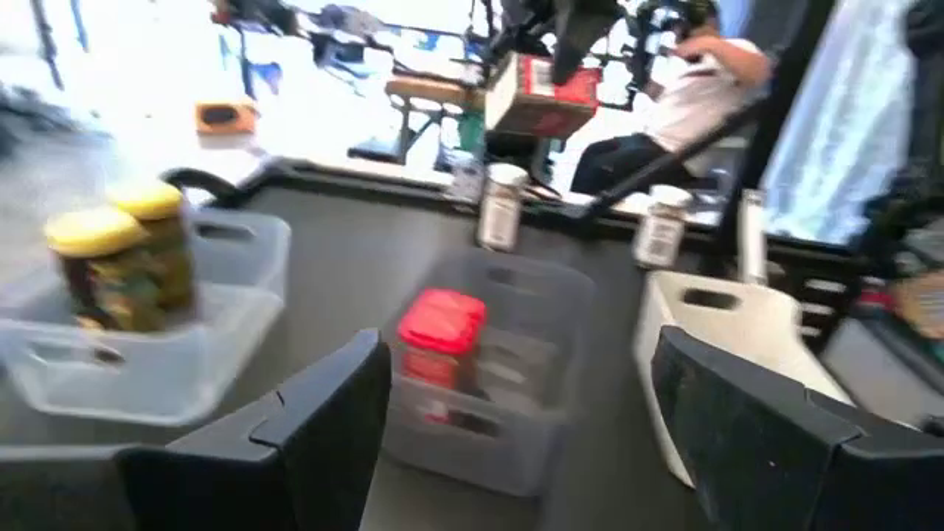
Looking at this photo's reflection in a mirror, which side of the picture is the yellow-capped jar near [96, 238] on, right or left?
Answer:
Right.
Pushing the yellow-capped jar near [96, 238] from its right side in the image, would it travel toward the middle or the edge of the photo?
Answer:
The edge.
A rangefinder aimed at the yellow-capped jar near [96, 238] accidentally measured the white-capped jar near [660, 233] instead. Is the resulting reading for the yellow-capped jar near [96, 238] too high or too low?
Answer:
Too high.
By the rule that equal-sized things look smaller with distance, which of two equal-sized objects at these positions would seem largest, the yellow-capped jar near [96, 238] or the white-capped jar near [660, 233]?
Answer:
The yellow-capped jar.
